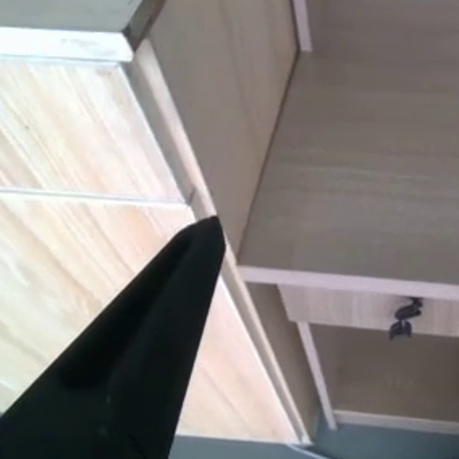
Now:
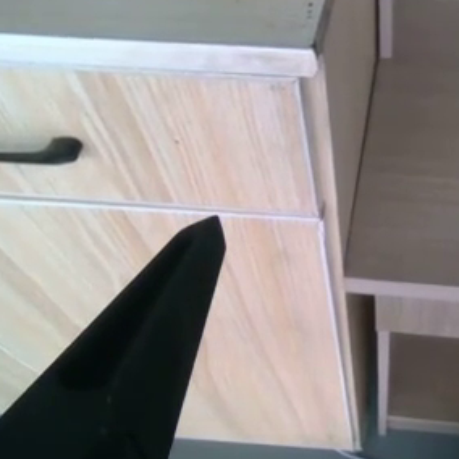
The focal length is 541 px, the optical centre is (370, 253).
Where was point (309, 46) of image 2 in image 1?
[120, 30]
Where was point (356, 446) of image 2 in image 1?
[303, 440]
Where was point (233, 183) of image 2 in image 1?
[94, 169]
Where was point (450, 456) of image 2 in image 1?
[400, 451]
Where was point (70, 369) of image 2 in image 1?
on the gripper
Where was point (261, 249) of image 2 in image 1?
[142, 236]
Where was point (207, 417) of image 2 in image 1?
hidden
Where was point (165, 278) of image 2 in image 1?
on the gripper
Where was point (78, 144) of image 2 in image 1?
out of view
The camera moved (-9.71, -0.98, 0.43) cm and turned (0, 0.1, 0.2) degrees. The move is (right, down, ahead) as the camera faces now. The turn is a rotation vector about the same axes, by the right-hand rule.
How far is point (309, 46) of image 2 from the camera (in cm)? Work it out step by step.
Match in image 1: (120, 30)
Lens distortion: small
With the camera's turn undone = (120, 30) rotated by (0, -0.1, -0.2) degrees = (118, 31)
Parallax in x = 118 - 309 = -191 px
Pixels from centre = 118 - 370 = -252 px
Depth = (focal length × move right - pixels from centre × move ahead) / parallax = (541 × (-9.71) - (-252) × 0.43) / (-191) = (-5253.11 - (-108.36)) / (-191) = -5144.75 / (-191) = 26.9 cm
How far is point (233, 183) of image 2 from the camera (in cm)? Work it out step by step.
Match in image 1: (94, 169)
Lens distortion: small
With the camera's turn undone = (94, 169) rotated by (0, -0.1, -0.2) degrees = (93, 170)
Parallax in x = 93 - 233 = -140 px
Pixels from centre = 93 - 370 = -277 px
Depth = (focal length × move right - pixels from centre × move ahead) / parallax = (541 × (-9.71) - (-277) × 0.43) / (-140) = (-5253.11 - (-119.11)) / (-140) = -5134 / (-140) = 36.7 cm
